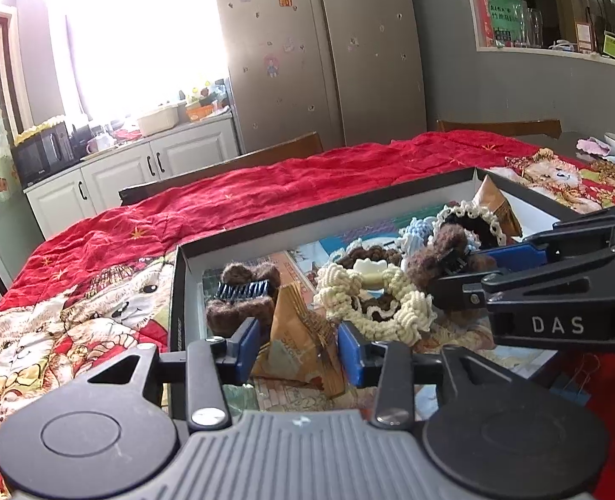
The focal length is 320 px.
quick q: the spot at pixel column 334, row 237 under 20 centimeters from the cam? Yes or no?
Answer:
no
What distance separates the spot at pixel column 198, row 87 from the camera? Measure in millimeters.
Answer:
1580 millimeters
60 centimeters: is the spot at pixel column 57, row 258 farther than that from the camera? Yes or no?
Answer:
no
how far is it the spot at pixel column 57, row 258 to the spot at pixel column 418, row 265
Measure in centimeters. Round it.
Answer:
47 centimeters
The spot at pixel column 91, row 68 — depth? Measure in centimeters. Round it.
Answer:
148 centimeters
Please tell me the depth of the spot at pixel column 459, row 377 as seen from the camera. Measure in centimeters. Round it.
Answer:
7 centimeters
